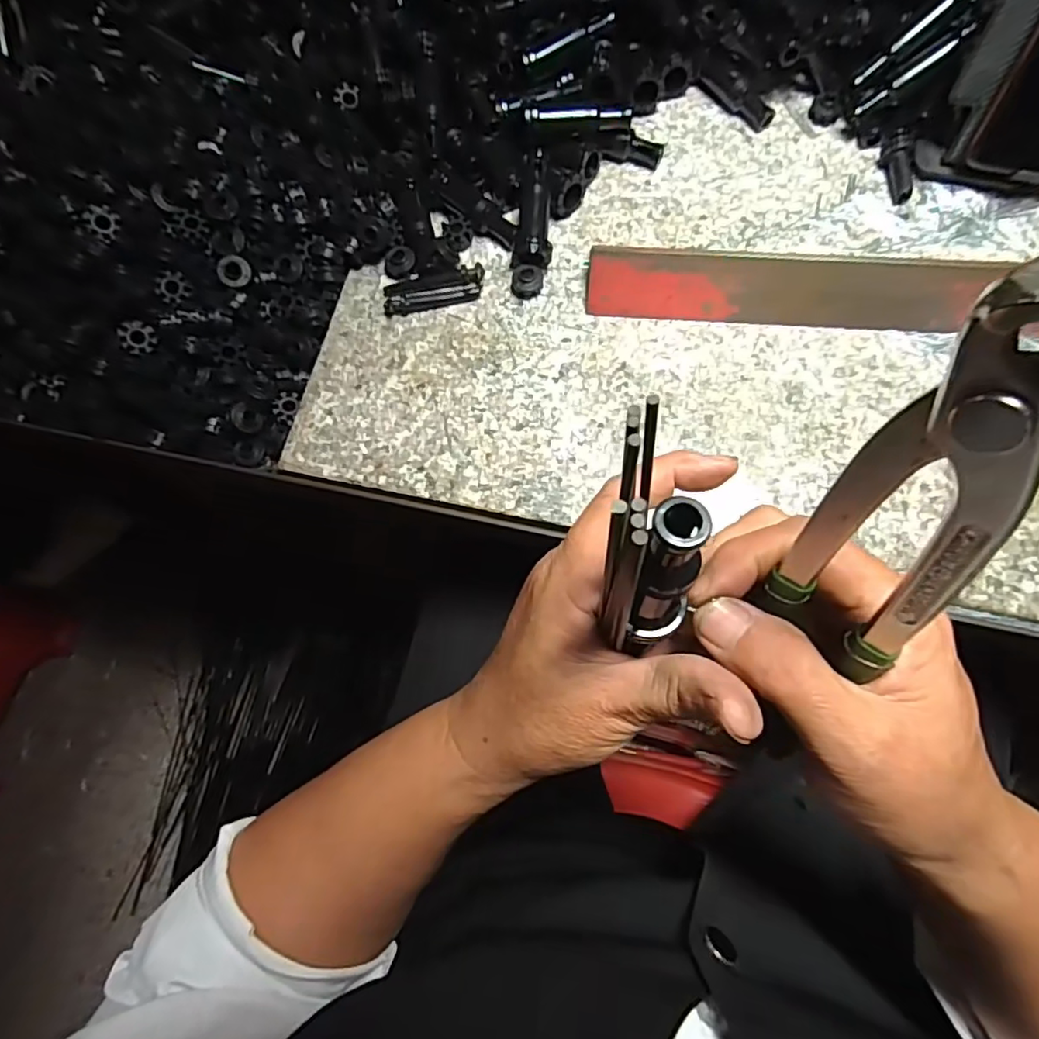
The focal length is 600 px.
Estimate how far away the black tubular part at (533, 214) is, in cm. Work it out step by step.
Edge pixels: (540, 147), (522, 300)
Actual size ≈ 9.2 cm
Size in the image = sqrt((540 - 522)^2 + (300 - 147)^2) = 154 px
Depth = focal length * actual size / size in the image = 600 * 9.2 / 154 = 35.8 cm
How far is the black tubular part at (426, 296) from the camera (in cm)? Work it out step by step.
Edge pixels: (383, 302), (481, 282)
Actual size ≈ 6.1 cm
Size in the image = sqrt((481 - 383)^2 + (302 - 282)^2) = 100 px
Depth = focal length * actual size / size in the image = 600 * 6.1 / 100 = 36.6 cm
